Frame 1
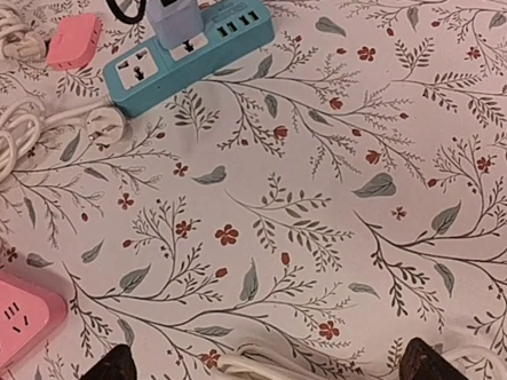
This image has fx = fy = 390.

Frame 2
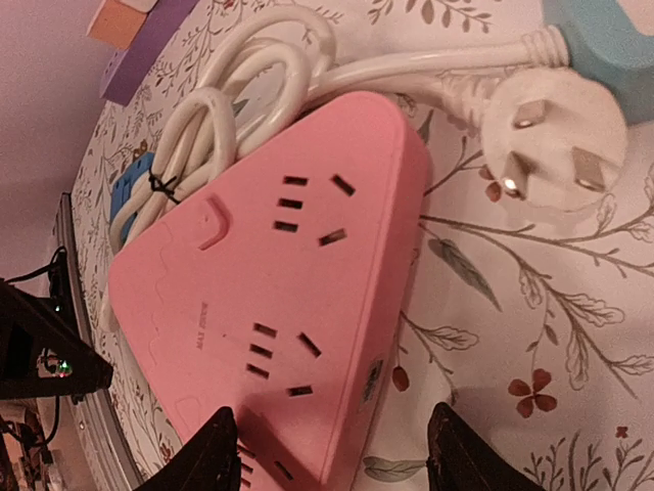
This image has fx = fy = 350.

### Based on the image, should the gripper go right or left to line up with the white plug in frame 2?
right

